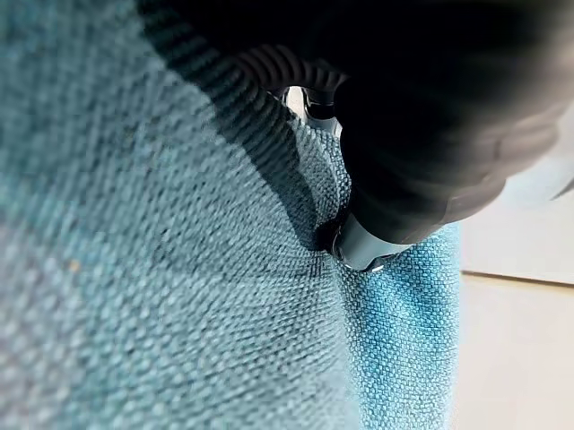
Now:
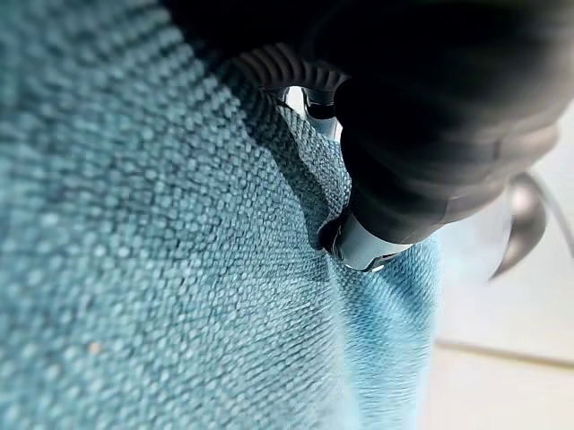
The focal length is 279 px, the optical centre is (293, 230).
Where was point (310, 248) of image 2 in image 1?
moved
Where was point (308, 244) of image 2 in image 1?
moved
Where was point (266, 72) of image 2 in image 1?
on the gripper
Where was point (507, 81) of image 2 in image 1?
on the gripper
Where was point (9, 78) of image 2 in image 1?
out of view
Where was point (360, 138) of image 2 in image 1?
on the gripper
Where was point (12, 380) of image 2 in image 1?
out of view
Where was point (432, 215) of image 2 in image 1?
on the gripper
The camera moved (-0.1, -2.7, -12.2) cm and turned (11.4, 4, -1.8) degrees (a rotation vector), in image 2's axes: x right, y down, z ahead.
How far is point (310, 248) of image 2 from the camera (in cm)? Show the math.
Same point in image 1: it moved, so can't triangulate
Depth ≈ 10.0 cm
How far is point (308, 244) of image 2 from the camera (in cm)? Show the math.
Same point in image 1: it moved, so can't triangulate
Depth ≈ 9.8 cm
